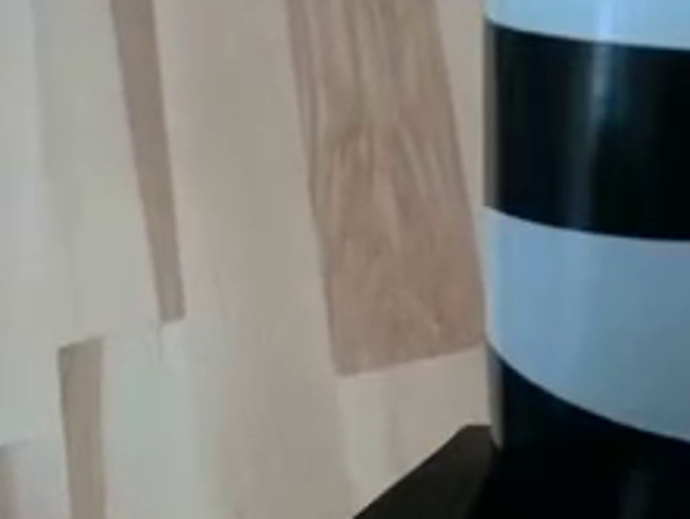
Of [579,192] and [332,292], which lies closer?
[579,192]

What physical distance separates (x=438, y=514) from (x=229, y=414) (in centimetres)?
22.2

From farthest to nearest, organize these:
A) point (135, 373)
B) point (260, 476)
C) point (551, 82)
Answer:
point (135, 373) > point (260, 476) > point (551, 82)

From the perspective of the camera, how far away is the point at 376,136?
0.298 m

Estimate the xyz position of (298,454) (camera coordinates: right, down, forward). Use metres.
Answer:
(-0.012, 0.055, 0.289)

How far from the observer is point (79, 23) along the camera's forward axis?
1.139 feet

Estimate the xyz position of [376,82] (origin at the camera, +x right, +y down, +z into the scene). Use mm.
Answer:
(11, -51, 301)

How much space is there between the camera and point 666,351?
0.072 m

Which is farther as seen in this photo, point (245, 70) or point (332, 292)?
point (245, 70)

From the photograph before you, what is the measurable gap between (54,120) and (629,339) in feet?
0.972

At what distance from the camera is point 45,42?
351mm

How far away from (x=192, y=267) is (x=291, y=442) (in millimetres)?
62

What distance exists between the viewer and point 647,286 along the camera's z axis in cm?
7.1

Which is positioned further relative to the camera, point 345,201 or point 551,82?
point 345,201

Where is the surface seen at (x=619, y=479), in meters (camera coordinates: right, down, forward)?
(0.022, 0.017, 0.077)

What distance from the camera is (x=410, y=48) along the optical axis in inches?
11.77

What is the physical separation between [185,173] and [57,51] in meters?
0.065

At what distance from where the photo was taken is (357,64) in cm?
30.5

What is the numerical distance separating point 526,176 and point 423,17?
0.234 metres

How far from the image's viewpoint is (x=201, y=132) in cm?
32.1

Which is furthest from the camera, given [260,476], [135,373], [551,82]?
[135,373]

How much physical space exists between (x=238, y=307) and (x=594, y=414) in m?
0.234

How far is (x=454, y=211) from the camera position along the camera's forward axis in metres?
0.284
